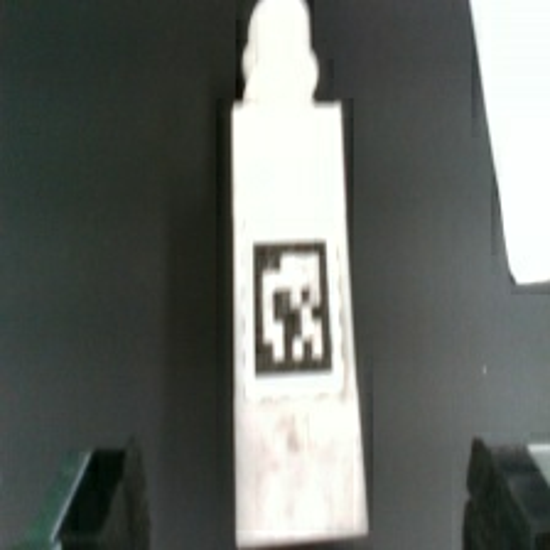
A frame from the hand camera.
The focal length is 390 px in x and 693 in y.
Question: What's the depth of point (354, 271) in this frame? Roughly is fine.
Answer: Approximately 13 centimetres.

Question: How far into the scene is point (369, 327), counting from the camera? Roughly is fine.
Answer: It's roughly 13 centimetres from the lens.

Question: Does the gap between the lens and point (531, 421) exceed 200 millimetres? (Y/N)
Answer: N

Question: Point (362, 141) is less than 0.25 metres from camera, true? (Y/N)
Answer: Y

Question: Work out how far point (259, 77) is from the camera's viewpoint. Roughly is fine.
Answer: Its depth is about 12 centimetres.

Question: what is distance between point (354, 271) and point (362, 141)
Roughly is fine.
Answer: It comes to 3 centimetres.

